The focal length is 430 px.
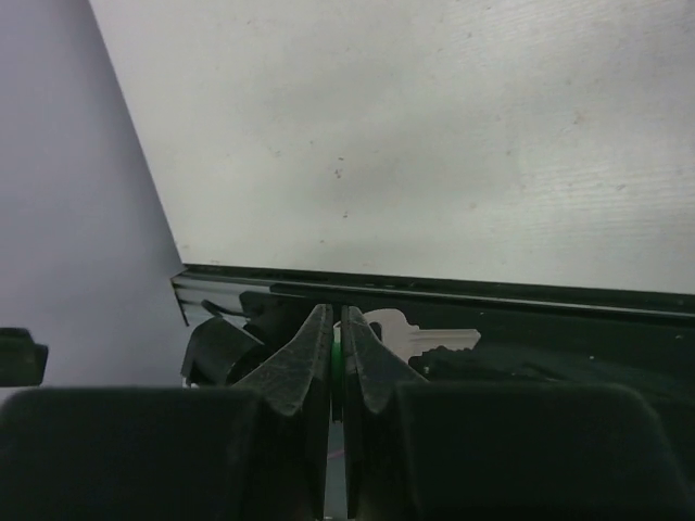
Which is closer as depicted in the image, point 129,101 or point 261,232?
point 261,232

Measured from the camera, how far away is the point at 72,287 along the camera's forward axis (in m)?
0.609

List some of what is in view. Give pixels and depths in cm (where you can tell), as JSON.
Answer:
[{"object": "key", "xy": [426, 337], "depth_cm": 43.3}, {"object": "keyring", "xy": [397, 334]}]

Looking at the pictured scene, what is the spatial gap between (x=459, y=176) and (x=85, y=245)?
0.548m

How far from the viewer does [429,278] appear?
40.9 cm

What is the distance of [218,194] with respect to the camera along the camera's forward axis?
1.845 feet

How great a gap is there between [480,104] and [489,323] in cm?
18.9

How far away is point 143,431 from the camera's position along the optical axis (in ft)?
0.102

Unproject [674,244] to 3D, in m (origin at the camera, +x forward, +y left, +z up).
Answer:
(0.275, -0.215, 0.009)

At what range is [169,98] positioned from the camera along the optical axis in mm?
546

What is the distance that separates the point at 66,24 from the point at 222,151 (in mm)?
308

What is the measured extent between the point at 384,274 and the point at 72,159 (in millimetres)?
482

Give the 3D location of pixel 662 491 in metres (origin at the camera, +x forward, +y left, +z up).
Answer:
(0.029, -0.022, -0.016)

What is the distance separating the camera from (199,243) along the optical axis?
25.14 inches

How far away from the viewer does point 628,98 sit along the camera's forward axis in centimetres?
26.1

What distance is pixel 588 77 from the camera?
27.0cm

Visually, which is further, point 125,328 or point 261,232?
point 125,328

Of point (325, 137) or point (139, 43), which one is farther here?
point (139, 43)
